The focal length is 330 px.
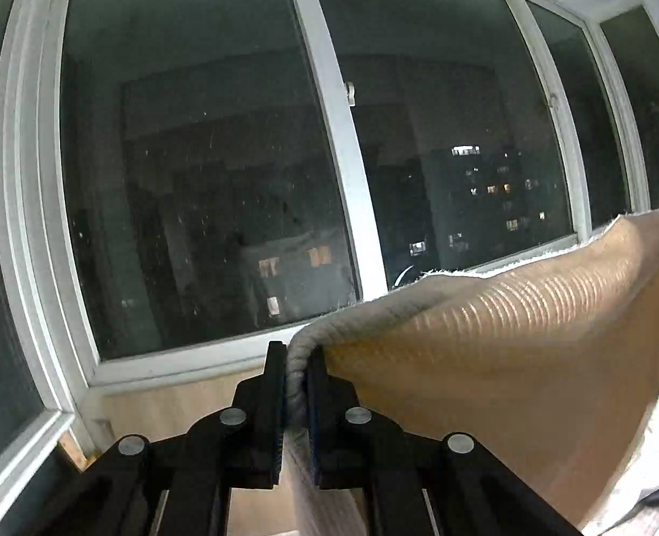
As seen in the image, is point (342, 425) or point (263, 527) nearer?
point (342, 425)

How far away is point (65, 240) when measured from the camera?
0.51 meters

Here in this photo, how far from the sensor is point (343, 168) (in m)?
0.65

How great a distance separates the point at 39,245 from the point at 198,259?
359mm

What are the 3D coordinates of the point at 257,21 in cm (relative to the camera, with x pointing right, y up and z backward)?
(-14.4, 53.9, -56.3)

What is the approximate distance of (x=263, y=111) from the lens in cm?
59.7

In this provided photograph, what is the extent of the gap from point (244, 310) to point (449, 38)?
906 mm

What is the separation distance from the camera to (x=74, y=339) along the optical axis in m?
0.53

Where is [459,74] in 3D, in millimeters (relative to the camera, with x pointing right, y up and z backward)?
(371, 525, -751)

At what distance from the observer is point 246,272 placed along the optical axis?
0.62 metres

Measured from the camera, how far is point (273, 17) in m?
0.57

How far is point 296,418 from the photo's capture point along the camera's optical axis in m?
0.09

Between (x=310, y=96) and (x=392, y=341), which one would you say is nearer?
(x=392, y=341)

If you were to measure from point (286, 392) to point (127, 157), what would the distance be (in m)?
0.63

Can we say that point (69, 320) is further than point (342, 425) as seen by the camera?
Yes

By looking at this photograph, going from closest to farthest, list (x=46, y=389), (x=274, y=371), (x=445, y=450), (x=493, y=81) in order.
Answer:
(x=445, y=450) → (x=274, y=371) → (x=46, y=389) → (x=493, y=81)

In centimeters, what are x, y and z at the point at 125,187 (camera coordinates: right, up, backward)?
(-39.0, 15.6, -53.5)

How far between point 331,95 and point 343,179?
184 millimetres

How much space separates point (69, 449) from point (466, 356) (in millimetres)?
759

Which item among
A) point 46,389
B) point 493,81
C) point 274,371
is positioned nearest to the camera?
point 274,371

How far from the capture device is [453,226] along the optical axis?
0.79 meters

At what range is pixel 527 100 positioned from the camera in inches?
33.24

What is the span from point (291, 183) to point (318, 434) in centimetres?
59.8
